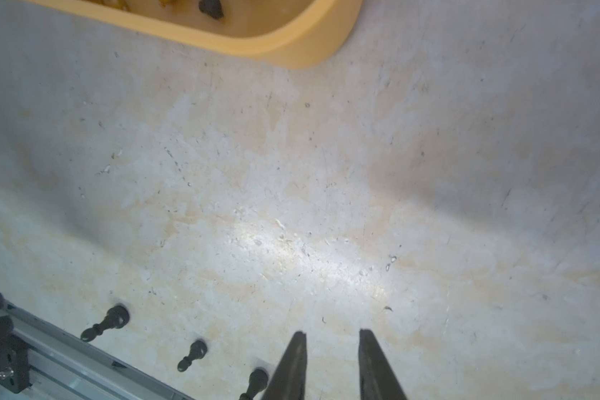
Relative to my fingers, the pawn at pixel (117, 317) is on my left.
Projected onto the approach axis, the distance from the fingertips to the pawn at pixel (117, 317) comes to 94mm.
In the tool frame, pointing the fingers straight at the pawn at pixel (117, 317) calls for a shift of 210mm left and 113mm down.
